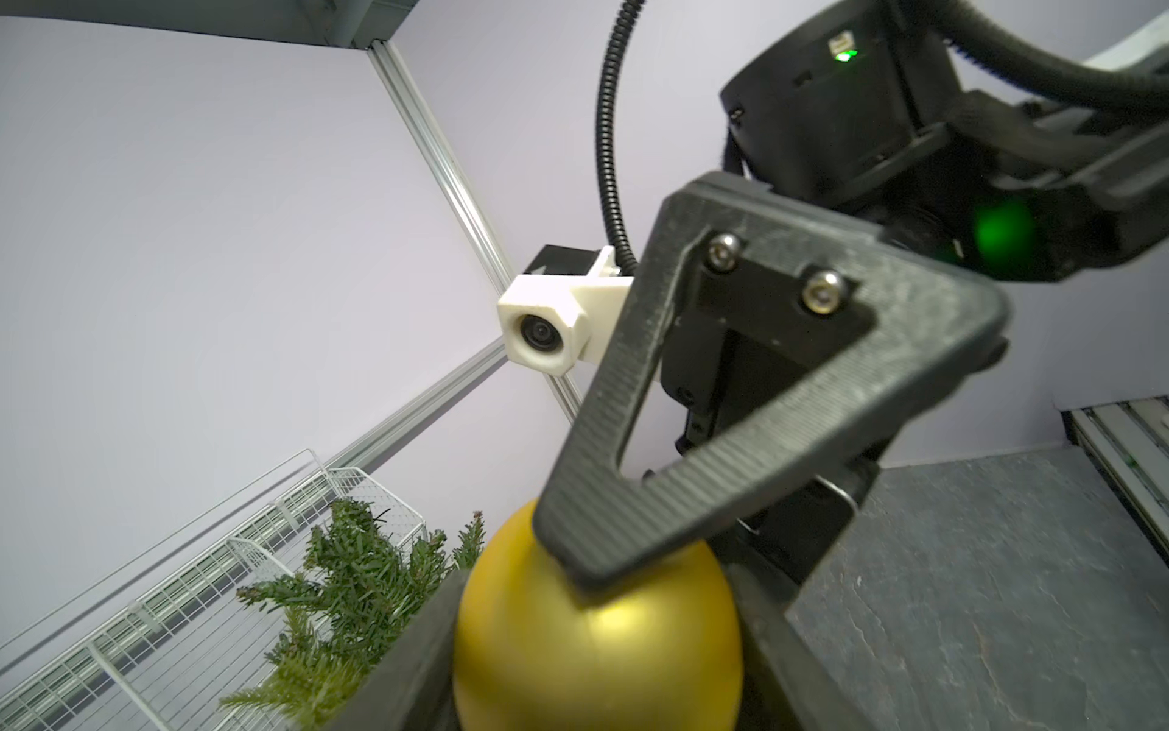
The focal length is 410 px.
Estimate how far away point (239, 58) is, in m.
0.57
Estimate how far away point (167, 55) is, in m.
0.51
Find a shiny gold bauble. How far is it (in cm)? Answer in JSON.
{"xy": [631, 658], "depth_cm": 6.7}
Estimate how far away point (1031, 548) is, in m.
0.42
